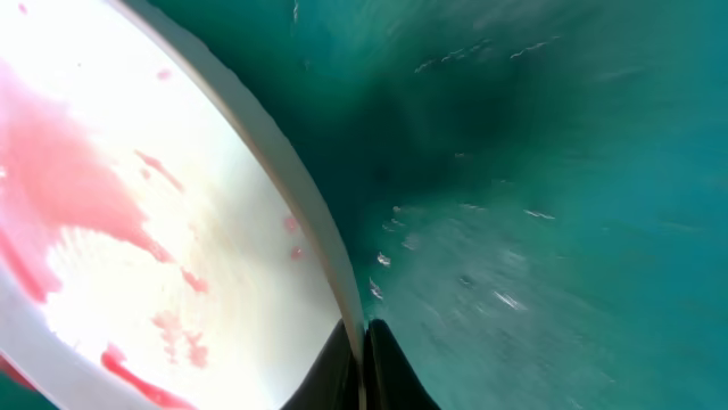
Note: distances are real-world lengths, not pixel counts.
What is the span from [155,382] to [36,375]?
4.9 centimetres

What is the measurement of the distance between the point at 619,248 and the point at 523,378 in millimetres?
61

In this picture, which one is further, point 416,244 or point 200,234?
point 416,244

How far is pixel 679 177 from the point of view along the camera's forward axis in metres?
0.102

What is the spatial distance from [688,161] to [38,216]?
0.195 meters

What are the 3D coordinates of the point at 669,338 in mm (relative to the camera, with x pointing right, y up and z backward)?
(100, -44, -119)

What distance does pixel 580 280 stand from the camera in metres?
0.120

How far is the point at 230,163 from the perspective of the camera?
90 mm

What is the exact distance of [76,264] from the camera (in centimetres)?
12.2

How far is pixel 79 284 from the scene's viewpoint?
0.413 ft

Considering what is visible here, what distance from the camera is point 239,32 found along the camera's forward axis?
12.0 cm

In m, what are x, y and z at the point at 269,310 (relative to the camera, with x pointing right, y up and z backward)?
(-0.025, -0.029, -0.101)

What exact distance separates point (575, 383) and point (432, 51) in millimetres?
127

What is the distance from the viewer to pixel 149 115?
0.092 meters

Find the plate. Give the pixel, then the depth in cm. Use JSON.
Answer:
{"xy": [126, 205], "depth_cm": 10.5}

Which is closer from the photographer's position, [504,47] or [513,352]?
[504,47]

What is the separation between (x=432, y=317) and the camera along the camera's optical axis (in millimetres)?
139
